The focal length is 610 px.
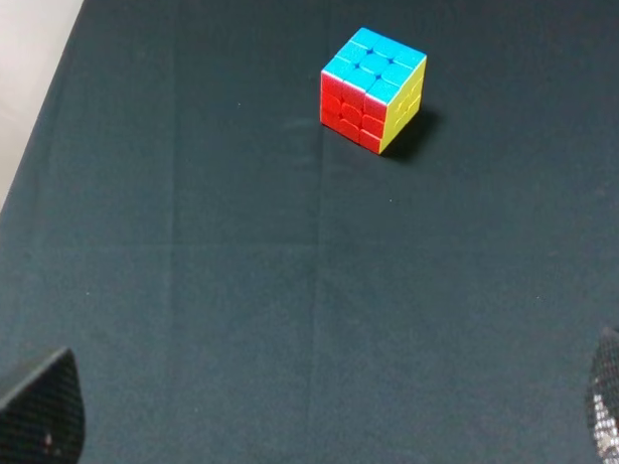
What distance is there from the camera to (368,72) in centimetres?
43.2

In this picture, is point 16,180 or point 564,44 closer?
point 16,180

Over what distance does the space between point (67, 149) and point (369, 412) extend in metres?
0.298

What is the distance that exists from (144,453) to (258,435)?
6.6cm

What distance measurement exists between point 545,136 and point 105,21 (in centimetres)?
38.4

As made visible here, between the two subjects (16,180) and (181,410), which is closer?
(181,410)

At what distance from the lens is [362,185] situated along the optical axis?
44.8 centimetres

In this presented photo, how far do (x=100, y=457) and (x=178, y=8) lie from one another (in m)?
0.384

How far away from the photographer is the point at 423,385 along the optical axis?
37.3 centimetres

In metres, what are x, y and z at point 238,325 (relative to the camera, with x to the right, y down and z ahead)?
(-0.046, 0.060, 0.395)

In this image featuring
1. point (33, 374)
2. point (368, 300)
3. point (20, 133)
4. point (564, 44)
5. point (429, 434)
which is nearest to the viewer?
point (33, 374)

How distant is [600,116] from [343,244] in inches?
8.94

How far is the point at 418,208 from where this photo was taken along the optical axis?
43.7 cm

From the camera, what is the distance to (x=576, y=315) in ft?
1.291

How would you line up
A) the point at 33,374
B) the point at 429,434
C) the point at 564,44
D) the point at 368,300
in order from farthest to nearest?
the point at 564,44, the point at 368,300, the point at 429,434, the point at 33,374

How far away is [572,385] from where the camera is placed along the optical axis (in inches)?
14.62

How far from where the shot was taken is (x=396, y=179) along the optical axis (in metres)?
0.450

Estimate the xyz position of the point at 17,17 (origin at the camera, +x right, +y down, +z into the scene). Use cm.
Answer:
(-36.0, -26.5, 75.8)

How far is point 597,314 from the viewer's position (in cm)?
39.4

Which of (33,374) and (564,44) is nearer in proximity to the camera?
(33,374)

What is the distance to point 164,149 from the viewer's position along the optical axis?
18.49 inches

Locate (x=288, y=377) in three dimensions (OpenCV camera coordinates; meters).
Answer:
(-0.013, 0.090, 0.377)
